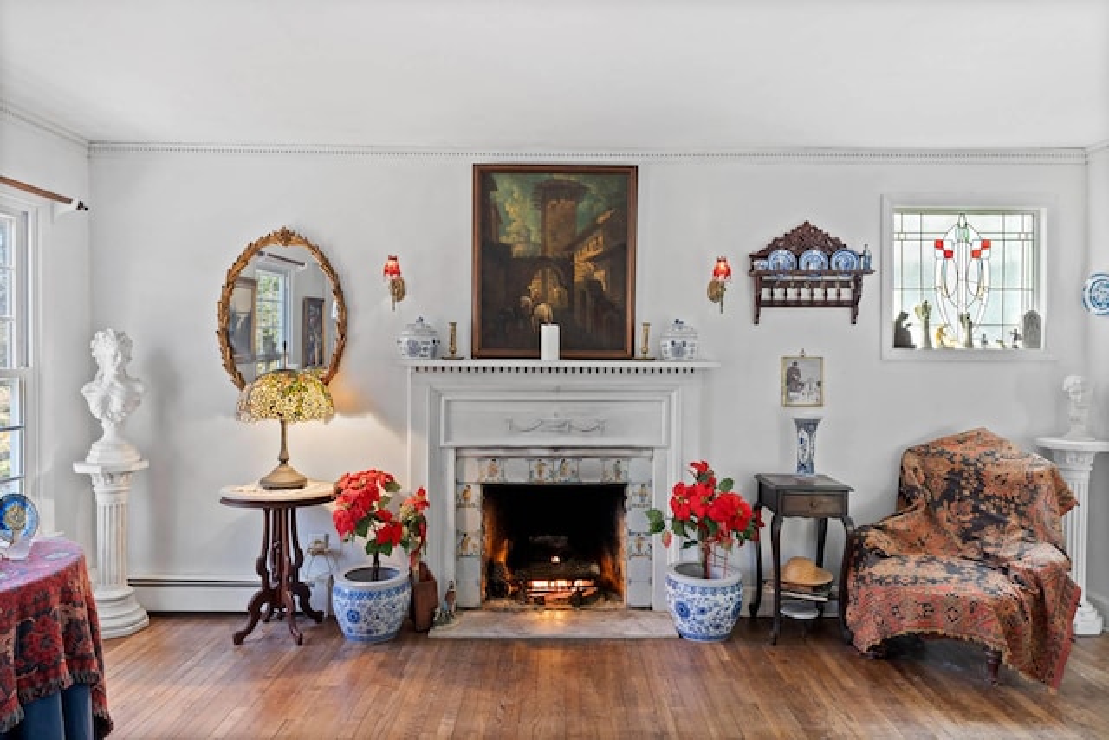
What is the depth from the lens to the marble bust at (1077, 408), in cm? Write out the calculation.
Edges: (1076, 374), (1077, 441)
Physical span parallel to the image plane ≈ 35.6 cm
Apparent span = sqrt((1077 - 1076)^2 + (441 - 374)^2) = 67 px
Focal length ≈ 750 px
Depth = focal length * physical span / apparent span = 750 * 35.6 / 67 = 398.5 cm
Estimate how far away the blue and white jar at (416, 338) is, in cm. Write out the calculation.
Edges: (418, 317), (418, 360)
Physical span parallel to the image plane ≈ 22.9 cm
Apparent span = 360 - 317 = 43 px
Depth = focal length * physical span / apparent span = 750 * 22.9 / 43 = 399.4 cm
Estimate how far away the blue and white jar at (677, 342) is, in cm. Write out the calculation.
Edges: (679, 318), (679, 361)
Physical span parallel to the image plane ≈ 23.3 cm
Apparent span = 361 - 318 = 43 px
Depth = focal length * physical span / apparent span = 750 * 23.3 / 43 = 406.4 cm
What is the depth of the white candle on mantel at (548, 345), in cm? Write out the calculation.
Edges: (550, 323), (550, 362)
Physical span parallel to the image plane ≈ 20.9 cm
Apparent span = 362 - 323 = 39 px
Depth = focal length * physical span / apparent span = 750 * 20.9 / 39 = 401.9 cm
